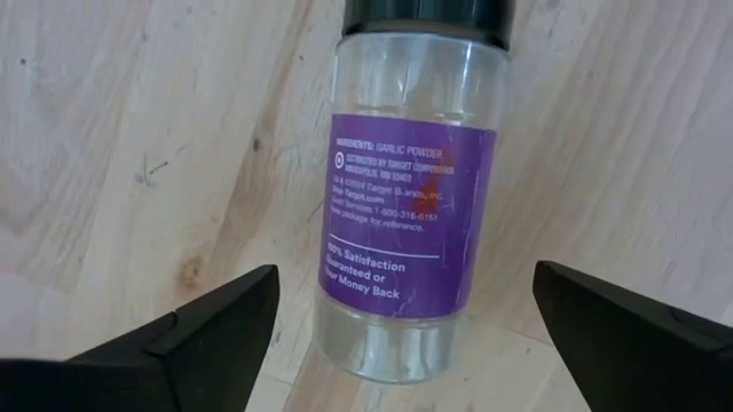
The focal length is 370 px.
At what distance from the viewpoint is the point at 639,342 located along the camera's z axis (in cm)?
7.0

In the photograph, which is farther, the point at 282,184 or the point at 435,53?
the point at 282,184

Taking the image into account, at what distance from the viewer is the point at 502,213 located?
0.135 m

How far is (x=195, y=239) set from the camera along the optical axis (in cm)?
14.2

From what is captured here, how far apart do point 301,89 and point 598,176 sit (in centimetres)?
10.9

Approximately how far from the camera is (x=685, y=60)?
0.121 metres

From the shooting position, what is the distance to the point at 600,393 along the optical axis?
3.19 inches

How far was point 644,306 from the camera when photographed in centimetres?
7.4

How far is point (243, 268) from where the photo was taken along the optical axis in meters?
0.144

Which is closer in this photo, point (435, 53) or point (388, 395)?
point (435, 53)

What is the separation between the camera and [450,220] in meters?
0.092

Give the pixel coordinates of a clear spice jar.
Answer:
[414,196]

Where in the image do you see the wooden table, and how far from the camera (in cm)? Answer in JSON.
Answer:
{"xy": [136, 136], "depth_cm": 13.5}

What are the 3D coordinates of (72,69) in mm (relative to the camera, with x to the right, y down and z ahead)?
(-106, -50, 131)

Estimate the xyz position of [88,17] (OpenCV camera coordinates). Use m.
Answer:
(-0.097, -0.066, 0.127)

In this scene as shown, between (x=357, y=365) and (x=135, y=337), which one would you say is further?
(x=357, y=365)

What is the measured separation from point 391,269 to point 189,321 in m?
0.047

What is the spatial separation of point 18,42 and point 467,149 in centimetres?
15.9

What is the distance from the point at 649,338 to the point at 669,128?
0.093 metres
